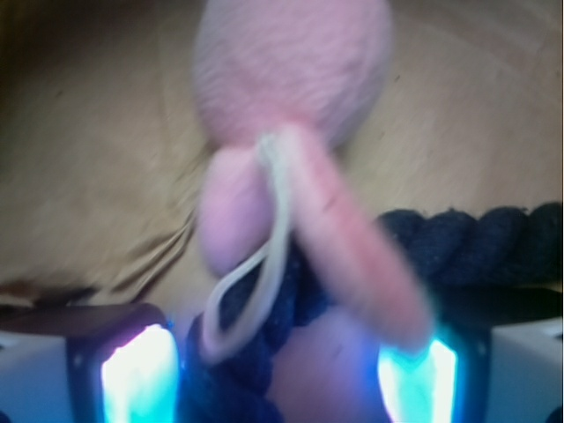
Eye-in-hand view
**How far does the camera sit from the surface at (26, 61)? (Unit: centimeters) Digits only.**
6.8

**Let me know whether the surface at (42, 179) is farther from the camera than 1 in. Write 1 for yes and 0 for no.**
1

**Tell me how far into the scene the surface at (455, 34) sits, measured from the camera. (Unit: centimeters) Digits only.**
6.3

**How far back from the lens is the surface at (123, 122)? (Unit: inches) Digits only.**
2.4

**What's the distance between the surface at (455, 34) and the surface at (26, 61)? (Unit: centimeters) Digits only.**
10.7

